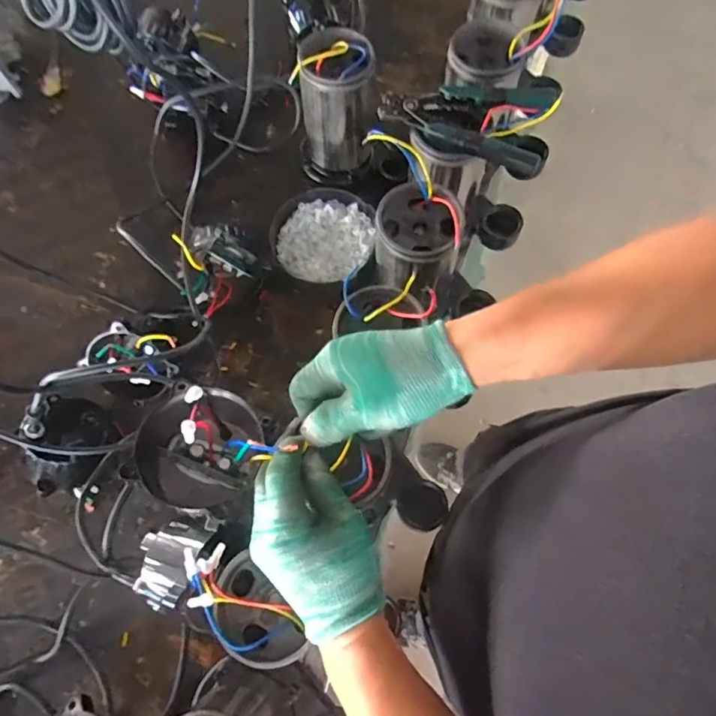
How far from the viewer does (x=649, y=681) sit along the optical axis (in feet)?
0.70

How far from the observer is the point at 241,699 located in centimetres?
50.6

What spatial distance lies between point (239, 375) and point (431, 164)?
0.35 meters

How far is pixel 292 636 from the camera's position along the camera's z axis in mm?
406

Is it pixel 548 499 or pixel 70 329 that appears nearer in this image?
pixel 548 499

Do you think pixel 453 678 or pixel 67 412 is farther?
pixel 67 412

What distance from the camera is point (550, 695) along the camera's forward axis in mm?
259

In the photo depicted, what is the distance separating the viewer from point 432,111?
0.56 m

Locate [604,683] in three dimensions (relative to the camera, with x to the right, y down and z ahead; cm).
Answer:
(11.3, 14.9, 23.3)

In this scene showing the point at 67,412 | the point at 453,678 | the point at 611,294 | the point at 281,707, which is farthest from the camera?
the point at 67,412

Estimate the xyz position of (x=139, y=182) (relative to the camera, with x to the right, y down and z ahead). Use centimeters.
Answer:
(-33.5, -27.0, 77.9)

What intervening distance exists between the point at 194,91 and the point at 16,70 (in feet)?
1.15

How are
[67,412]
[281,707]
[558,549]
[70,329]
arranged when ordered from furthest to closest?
1. [70,329]
2. [67,412]
3. [281,707]
4. [558,549]

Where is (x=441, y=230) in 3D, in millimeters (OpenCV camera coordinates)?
(90, -136, 543)

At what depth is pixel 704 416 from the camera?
0.24 m

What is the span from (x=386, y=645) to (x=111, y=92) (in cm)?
89.5

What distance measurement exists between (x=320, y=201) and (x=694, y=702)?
64.0cm

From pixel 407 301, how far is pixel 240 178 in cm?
45.1

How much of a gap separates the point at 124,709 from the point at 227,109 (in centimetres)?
78.9

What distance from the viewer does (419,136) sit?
1.838 feet

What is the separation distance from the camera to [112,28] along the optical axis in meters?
0.41

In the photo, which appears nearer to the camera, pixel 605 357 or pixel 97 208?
pixel 605 357

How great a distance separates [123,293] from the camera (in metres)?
0.71
